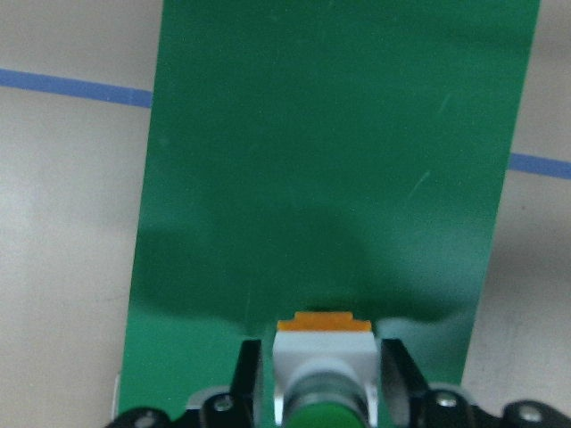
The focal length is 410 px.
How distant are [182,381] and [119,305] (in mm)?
94

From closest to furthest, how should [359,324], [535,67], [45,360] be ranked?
[359,324] → [535,67] → [45,360]

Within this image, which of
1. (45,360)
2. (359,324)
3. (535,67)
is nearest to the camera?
(359,324)

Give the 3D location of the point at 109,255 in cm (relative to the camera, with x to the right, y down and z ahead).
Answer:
(-11.1, 2.7, 25.2)

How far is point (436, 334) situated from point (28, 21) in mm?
279

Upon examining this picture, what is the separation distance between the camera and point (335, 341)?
0.149 metres

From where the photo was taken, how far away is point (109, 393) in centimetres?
26.1

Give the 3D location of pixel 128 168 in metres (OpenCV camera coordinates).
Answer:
(-0.097, -0.025, 0.247)

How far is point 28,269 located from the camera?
0.834 ft

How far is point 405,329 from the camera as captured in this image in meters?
0.178

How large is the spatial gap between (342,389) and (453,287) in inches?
2.94

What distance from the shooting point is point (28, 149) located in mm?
247

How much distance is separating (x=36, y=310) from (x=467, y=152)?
0.262 metres

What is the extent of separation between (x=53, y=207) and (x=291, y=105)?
0.170 m

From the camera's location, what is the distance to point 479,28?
166 millimetres

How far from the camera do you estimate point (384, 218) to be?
0.173 m

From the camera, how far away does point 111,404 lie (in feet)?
0.859

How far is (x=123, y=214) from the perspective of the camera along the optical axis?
250mm

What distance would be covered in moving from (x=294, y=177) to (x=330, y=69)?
47 mm

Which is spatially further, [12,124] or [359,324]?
[12,124]

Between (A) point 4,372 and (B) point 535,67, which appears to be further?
(A) point 4,372

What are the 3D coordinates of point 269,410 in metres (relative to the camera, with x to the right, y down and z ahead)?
(-0.009, 0.088, 0.182)
